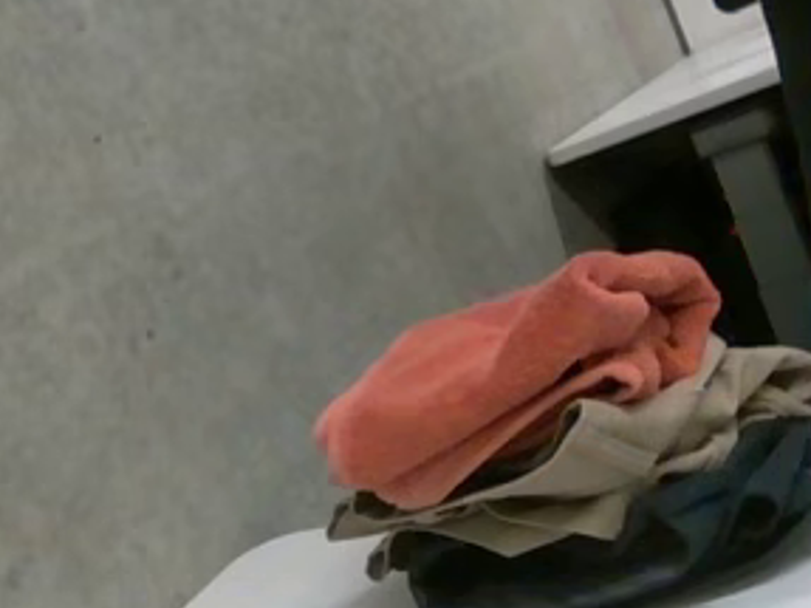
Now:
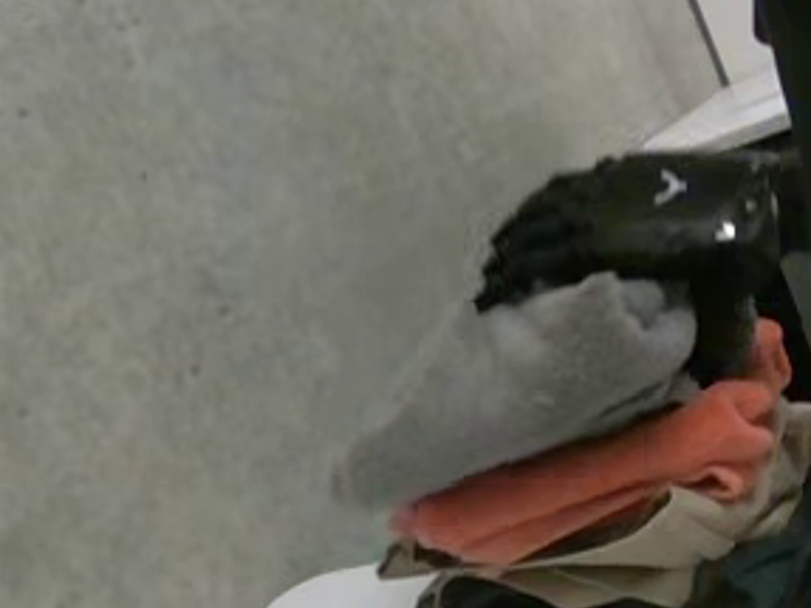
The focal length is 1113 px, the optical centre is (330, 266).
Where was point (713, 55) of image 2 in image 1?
[674, 22]
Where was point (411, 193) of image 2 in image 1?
[369, 159]
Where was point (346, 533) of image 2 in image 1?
[301, 495]
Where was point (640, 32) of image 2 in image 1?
[601, 0]
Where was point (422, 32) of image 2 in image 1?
out of view
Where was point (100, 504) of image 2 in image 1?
[52, 468]
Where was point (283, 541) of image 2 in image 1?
[240, 504]
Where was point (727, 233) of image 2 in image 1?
moved
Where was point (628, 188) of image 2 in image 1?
moved
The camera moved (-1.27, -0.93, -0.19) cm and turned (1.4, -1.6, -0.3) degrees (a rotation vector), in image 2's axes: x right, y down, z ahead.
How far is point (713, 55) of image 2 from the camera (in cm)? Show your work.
Same point in image 1: (674, 22)
Lens distortion: small
Without the rotation = (674, 22) rotated by (-1.4, 1.6, 0.3) degrees = (708, 50)
Parallax in x = 708 - 713 = -5 px, too small to triangulate
Depth ≈ 259.6 cm
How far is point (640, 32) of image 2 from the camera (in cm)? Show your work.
Same point in image 1: (601, 0)
Lens distortion: small
Without the rotation = (601, 0) rotated by (-1.4, 1.6, 0.3) degrees = (634, 28)
Parallax in x = 634 - 640 = -6 px, too small to triangulate
Depth ≈ 227.3 cm
